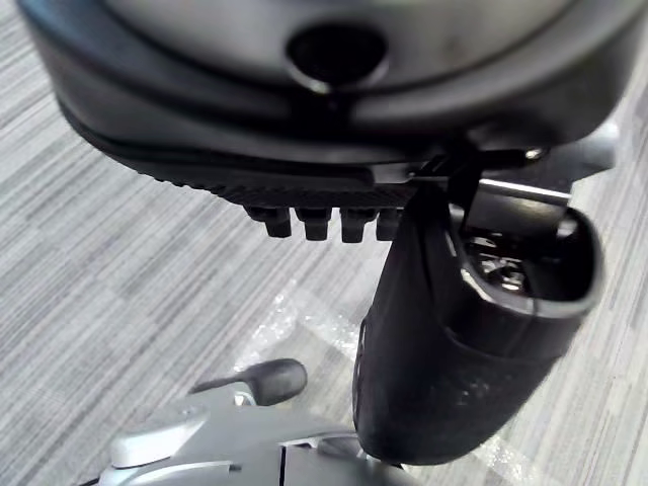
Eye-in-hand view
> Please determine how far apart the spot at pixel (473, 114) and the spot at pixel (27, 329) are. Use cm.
approximately 67.9 centimeters
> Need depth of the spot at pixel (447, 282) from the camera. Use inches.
approximately 2.0 inches
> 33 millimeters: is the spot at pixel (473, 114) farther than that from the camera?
yes
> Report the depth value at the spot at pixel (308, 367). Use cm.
approximately 54.6 centimeters
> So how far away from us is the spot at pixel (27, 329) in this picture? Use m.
approximately 0.473 meters
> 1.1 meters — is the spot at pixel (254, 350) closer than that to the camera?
yes
